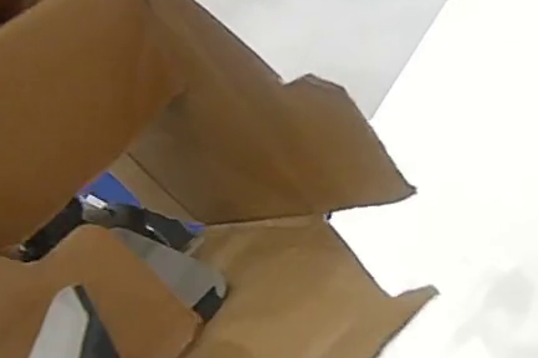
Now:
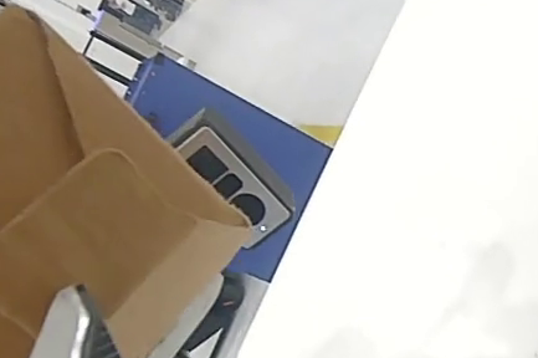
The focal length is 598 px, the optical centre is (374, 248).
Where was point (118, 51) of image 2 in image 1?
hidden
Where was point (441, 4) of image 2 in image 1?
[472, 26]
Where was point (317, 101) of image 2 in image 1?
hidden
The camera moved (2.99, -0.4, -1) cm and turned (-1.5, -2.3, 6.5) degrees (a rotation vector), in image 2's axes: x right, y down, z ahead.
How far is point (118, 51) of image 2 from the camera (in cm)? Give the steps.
Same point in image 1: hidden, so can't triangulate
Depth ≈ 481.0 cm
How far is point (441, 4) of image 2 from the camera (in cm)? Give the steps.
Same point in image 1: (472, 26)
Lens distortion: small
Without the rotation = (472, 26) rotated by (1.5, 2.3, -6.5) degrees = (471, -5)
Parallax in x = 471 - 441 = 30 px
Pixels from centre = 471 - 374 = 97 px
Depth = (focal length × move right - pixels from centre × move ahead) / parallax = (598 × 2.99 - 97 × (-1)) / 30 = (1788.02 - (-97)) / 30 = 1885.02 / 30 = 62.8 cm
